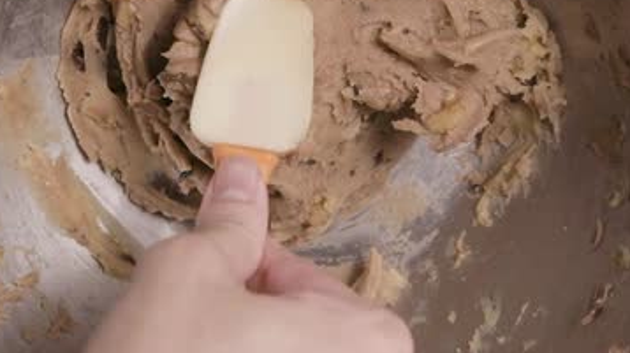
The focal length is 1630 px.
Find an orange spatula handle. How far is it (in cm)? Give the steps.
Position in the image: (249, 153)
Edges: (212, 148), (278, 164)
Size in the image = √((278 - 212)² + (164 - 148)²) = 68 px
Physical size ≈ 2.6 cm
Depth = focal length × physical size / size in the image = 1630 × 2.6 / 68 = 62.3 cm
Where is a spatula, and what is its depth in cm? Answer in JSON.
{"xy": [256, 79], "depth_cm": 61.4}
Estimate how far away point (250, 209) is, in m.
0.541
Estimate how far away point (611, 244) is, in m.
0.629
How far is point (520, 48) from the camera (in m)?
0.659
